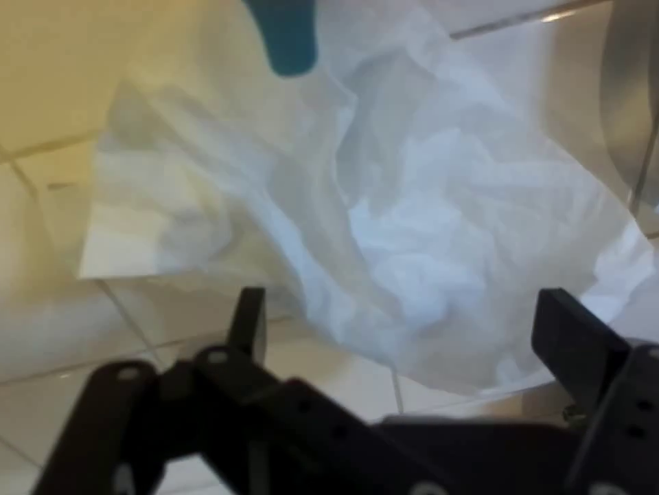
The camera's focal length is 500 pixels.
Please tell me the depth of the spot at (591, 93) as seen from the camera. (Unit: centimeters) Roughly is fine.
Answer: roughly 18 centimetres
Find the distance between the spot at (248, 382) and the camera. (Unit: centimeters) Roughly is fine.
Answer: roughly 10 centimetres
If I'm looking through this camera, how far away is the spot at (218, 380)? (Unit: centimeters) Roughly is fine.
Answer: roughly 10 centimetres
